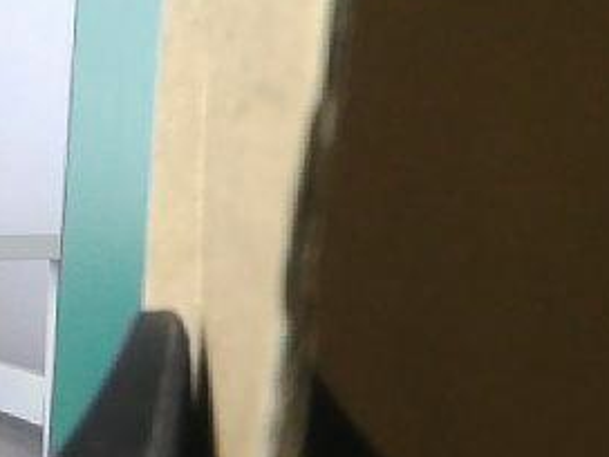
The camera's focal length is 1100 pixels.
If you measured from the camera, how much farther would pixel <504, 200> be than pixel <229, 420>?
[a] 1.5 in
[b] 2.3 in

b

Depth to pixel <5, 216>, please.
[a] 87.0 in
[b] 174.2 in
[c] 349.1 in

a

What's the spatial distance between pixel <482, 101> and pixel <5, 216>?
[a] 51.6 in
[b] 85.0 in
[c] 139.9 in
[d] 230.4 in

b

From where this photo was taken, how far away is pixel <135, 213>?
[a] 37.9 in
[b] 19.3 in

b

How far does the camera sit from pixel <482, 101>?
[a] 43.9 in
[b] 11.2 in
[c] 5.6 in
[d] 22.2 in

c

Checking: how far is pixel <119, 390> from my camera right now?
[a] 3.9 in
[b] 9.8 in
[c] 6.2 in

a

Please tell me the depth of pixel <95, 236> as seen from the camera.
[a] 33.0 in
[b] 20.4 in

b

